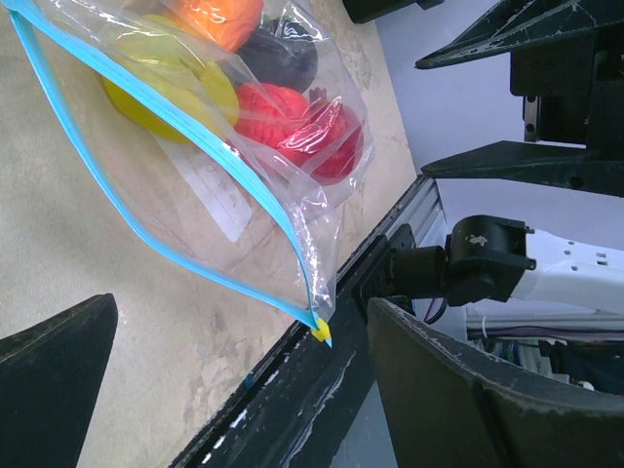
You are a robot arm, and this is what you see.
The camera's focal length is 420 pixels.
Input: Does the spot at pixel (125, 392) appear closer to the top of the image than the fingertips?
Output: No.
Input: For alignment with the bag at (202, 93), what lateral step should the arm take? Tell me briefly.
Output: 22 mm left, more or less.
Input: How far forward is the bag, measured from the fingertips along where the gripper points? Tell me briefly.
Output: Estimated 111 mm.
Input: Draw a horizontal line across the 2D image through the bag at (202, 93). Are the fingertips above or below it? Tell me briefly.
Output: In the 2D image, the fingertips are below the bag at (202, 93).
